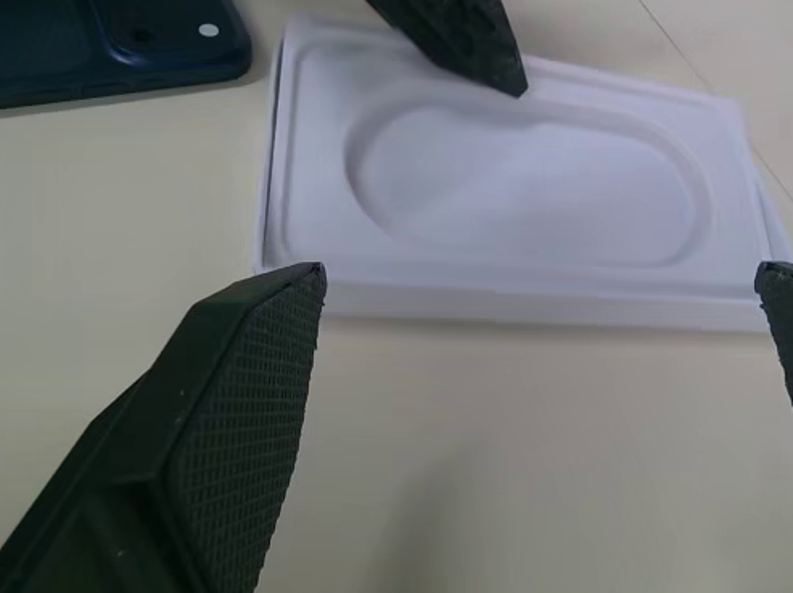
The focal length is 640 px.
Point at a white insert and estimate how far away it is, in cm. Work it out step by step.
Location: (653, 229)
Edge pixels: (267, 155), (792, 253)
Size in the image = √((792 - 267)² + (253 - 155)²) = 534 px
Actual size ≈ 17.8 cm
Depth = focal length × actual size / size in the image = 640 × 17.8 / 534 = 21.3 cm
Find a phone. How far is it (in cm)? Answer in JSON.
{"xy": [97, 8], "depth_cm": 20.0}
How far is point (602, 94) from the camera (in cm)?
23.9
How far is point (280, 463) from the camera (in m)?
0.079
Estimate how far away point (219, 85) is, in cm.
20.4
